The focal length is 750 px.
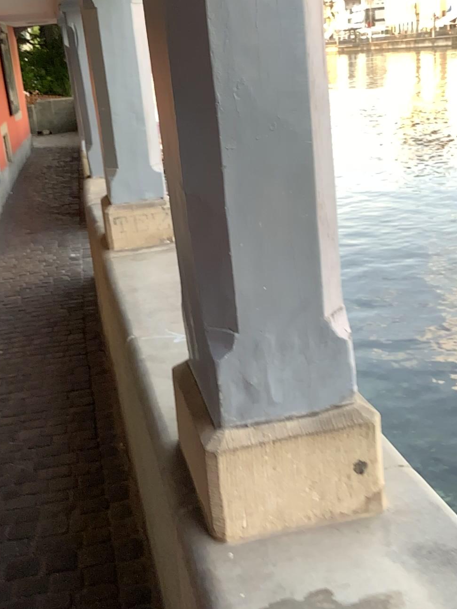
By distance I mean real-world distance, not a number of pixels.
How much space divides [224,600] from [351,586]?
18 centimetres

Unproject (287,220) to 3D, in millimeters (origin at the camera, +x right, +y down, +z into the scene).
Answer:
(85, -121, 1084)

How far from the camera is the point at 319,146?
3.48ft

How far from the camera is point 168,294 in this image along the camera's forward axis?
239 centimetres

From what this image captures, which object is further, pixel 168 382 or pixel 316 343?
pixel 168 382

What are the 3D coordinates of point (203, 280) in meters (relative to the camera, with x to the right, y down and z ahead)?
(-0.04, -0.04, 1.13)

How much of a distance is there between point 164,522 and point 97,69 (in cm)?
201

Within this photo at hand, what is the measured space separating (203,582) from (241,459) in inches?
7.3

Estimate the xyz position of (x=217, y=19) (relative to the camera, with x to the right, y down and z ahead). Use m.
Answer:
(-0.01, -0.38, 0.99)

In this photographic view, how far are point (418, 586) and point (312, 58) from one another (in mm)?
742

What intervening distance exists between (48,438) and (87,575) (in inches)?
36.8

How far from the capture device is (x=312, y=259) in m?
1.10

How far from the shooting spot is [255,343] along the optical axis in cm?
114

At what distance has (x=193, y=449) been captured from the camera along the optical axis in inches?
49.0

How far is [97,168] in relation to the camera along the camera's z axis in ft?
10.1

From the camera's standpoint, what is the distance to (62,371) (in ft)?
12.3

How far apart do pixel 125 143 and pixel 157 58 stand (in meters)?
1.96

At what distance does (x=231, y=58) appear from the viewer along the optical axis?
1.01 meters

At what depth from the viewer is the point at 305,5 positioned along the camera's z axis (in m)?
1.01
